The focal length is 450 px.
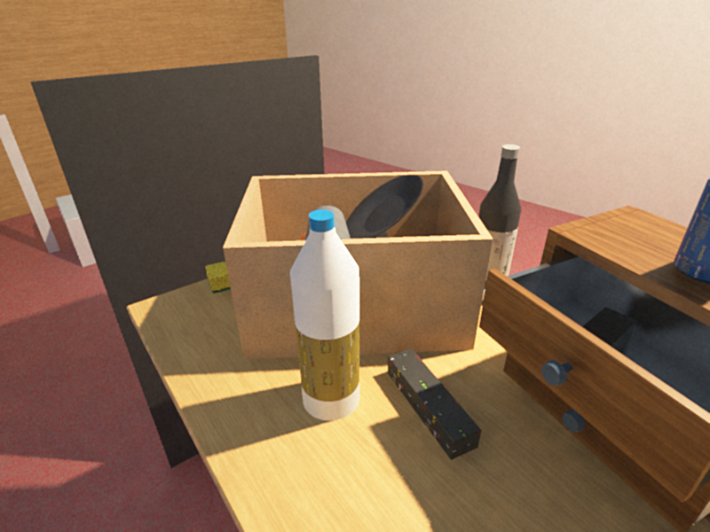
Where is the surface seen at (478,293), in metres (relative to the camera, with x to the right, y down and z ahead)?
(0.200, 0.044, 0.721)

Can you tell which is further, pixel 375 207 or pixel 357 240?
pixel 375 207

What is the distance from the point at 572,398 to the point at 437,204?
533mm

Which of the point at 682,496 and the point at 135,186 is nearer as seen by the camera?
the point at 682,496

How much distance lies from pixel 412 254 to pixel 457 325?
0.166 metres

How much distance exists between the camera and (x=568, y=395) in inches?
19.85

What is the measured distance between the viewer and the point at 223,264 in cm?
96.4

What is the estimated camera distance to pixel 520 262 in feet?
9.165

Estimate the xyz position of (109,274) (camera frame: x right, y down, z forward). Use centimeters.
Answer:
(-64.9, 2.2, 118.2)

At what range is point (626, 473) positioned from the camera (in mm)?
544

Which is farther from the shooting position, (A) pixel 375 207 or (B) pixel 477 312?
(A) pixel 375 207

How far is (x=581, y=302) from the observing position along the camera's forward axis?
0.672 m

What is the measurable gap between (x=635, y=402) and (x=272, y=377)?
509mm

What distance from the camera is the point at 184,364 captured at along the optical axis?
0.759 m

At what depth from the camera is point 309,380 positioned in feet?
2.056

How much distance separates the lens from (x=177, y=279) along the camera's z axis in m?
1.307

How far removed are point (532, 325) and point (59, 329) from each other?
245.5cm
